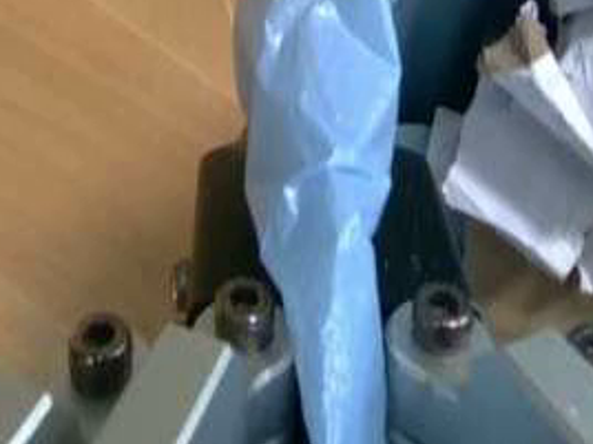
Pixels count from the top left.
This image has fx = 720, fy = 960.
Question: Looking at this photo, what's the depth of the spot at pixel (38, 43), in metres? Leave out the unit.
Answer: 0.431

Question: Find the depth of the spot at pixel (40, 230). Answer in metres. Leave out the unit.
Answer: 0.407

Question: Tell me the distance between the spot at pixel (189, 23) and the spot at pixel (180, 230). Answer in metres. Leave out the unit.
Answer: 0.106

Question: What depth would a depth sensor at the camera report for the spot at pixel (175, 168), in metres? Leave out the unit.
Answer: 0.434

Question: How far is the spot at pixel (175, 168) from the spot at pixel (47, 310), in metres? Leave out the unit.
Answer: 0.098

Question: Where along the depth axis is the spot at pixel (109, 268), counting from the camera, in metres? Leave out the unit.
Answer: 0.412

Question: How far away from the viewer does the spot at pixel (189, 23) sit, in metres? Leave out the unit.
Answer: 0.456

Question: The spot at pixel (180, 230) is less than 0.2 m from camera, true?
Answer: No

